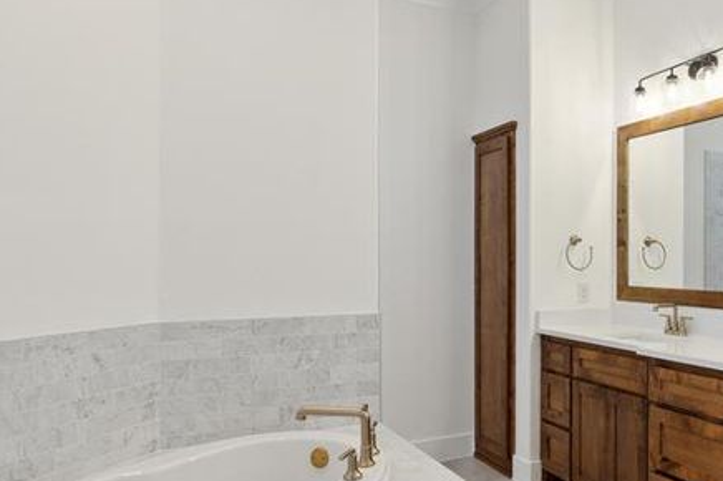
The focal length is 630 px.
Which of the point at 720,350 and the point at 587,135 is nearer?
the point at 720,350

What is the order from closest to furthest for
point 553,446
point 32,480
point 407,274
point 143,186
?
1. point 32,480
2. point 143,186
3. point 553,446
4. point 407,274

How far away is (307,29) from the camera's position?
2.87 meters

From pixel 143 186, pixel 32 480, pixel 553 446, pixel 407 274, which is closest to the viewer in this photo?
pixel 32 480

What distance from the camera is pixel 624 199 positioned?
3403mm

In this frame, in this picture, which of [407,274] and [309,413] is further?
[407,274]

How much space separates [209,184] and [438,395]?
2014 millimetres

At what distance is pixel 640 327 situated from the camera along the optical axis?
10.6 ft

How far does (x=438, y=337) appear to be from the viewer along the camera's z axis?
3.99m

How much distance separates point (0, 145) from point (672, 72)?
280cm

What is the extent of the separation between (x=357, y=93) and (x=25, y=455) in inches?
70.8

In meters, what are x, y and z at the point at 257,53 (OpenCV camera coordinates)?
(-0.38, -0.76, 2.81)

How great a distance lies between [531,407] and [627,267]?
96cm

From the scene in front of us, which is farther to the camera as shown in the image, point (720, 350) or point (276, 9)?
point (276, 9)

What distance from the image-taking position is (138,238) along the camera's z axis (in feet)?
8.55

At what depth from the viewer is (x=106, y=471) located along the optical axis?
7.48 ft

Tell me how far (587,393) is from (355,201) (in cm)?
147

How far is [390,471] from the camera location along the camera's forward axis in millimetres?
2086

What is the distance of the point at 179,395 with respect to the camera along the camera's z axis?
2.66 metres

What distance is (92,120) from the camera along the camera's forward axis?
2.47 meters

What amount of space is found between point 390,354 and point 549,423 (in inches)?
42.3

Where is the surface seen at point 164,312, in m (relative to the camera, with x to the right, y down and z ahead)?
(-0.72, 0.29, 2.68)

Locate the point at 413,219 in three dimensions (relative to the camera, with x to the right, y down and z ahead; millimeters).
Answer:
(358, -124, 3984)
